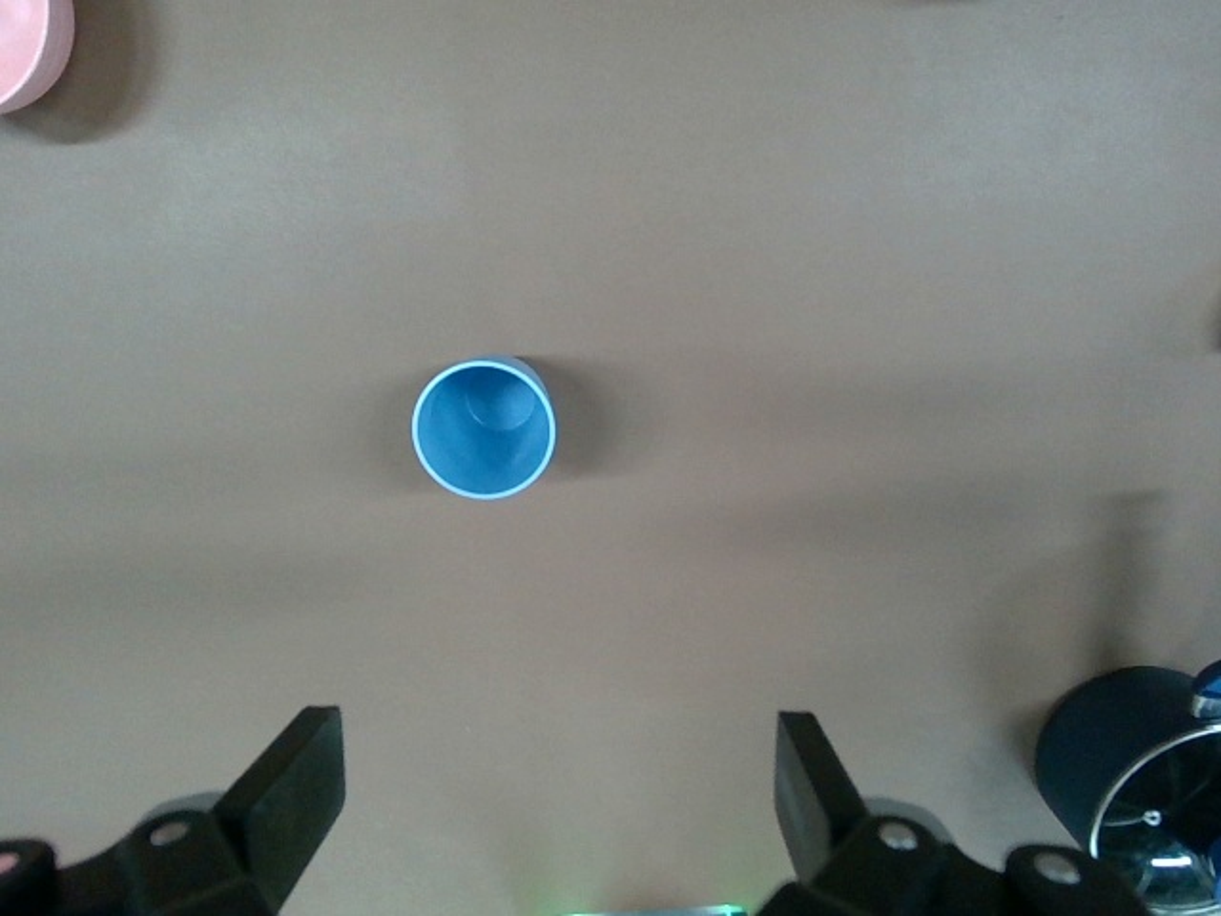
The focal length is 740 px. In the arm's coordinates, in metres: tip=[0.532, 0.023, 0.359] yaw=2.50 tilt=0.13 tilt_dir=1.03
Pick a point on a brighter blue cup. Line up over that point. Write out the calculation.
Brighter blue cup: pixel (485, 418)
Where the gripper would land: (587, 419)
Offset right in the picture ~ -0.070 m
Offset up in the picture ~ 0.002 m
Picture right, in the arm's axes = (cos(yaw), sin(yaw)) = (cos(2.50), sin(2.50)) = (-0.801, 0.598)
Picture up, in the arm's axes = (-sin(yaw), cos(yaw)) = (-0.598, -0.801)
Move = offset right * picture right + offset up * picture up = -0.070 * (-0.801, 0.598) + 0.002 * (-0.598, -0.801) = (0.055, -0.043) m
Target = tip + move = (0.532, 0.023) + (0.055, -0.043) = (0.587, -0.020) m
Length of the move = sqrt(0.055**2 + (-0.043)**2) = 0.070 m
Lined up before the move (within 0.02 m)? 0.070 >= 0.02, so no
